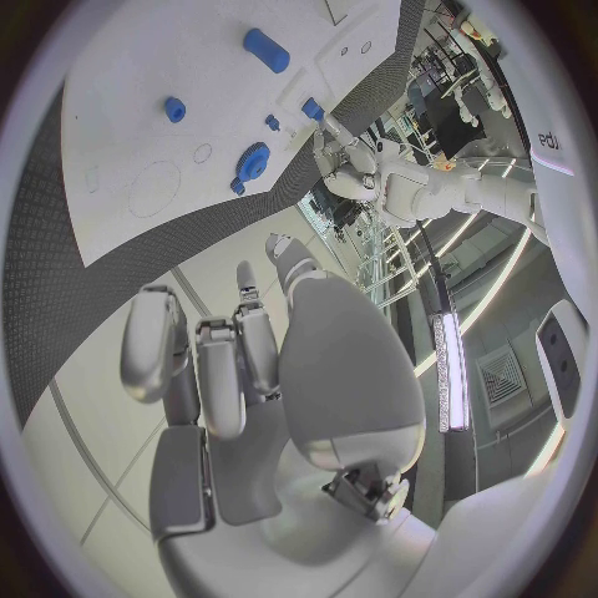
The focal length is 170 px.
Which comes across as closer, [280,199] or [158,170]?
[158,170]

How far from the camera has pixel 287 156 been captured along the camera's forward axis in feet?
1.035

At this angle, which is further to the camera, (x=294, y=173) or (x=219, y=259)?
(x=219, y=259)

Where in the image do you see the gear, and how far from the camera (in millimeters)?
(254, 163), 225 millimeters

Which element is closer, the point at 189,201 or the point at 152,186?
the point at 152,186

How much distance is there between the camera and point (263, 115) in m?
0.169

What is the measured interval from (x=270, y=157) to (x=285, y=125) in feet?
0.217

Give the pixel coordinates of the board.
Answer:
(123,150)

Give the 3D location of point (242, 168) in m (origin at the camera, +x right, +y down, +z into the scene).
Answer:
(-0.076, -0.158, 0.219)

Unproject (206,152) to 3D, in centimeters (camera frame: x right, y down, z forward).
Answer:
(-10.1, -13.7, 15.3)

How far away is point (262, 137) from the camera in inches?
8.19

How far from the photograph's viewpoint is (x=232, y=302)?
1128mm

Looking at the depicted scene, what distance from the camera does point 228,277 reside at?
3.725 feet

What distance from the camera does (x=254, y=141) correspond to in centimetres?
20.3

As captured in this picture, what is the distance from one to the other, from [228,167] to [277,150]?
111 millimetres

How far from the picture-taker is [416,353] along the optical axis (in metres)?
2.223

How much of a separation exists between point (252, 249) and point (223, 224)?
0.936 m

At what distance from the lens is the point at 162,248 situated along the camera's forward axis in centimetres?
22.3

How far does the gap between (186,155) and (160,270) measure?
20.5 centimetres
